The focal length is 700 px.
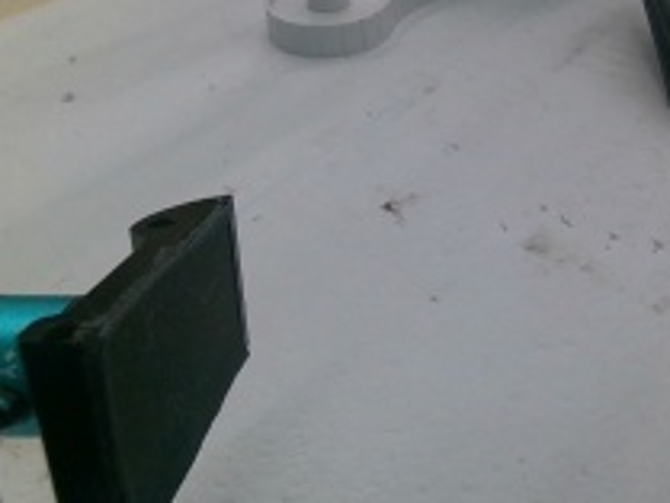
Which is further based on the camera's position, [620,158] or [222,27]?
[222,27]

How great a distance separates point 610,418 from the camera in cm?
17.0

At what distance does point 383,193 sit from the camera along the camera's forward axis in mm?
243

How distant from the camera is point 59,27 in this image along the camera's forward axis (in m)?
0.36

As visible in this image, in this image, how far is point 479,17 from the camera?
1.091 ft

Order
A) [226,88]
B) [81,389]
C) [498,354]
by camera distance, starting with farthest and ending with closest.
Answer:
[226,88] → [498,354] → [81,389]

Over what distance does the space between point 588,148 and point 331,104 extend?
105 millimetres

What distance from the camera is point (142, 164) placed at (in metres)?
0.27

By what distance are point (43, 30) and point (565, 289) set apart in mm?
287

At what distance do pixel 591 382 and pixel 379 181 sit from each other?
0.349 feet

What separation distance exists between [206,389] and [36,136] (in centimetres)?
22.7

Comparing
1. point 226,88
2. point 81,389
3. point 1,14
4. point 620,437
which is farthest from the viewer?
point 1,14

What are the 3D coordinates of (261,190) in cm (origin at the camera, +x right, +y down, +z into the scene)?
(-2.5, -2.2, 25.2)

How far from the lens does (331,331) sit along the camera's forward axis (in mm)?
202

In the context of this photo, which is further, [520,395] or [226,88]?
[226,88]

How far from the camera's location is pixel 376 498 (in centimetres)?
16.4

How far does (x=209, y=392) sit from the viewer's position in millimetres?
97

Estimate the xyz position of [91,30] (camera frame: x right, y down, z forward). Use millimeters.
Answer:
(-116, -107, 356)

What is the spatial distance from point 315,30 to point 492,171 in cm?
11.4

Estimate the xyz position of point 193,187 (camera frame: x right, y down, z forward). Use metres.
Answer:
(-0.049, -0.023, 0.257)

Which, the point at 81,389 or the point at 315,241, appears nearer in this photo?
the point at 81,389

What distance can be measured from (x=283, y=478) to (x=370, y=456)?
0.069 ft

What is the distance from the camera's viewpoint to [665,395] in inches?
6.79
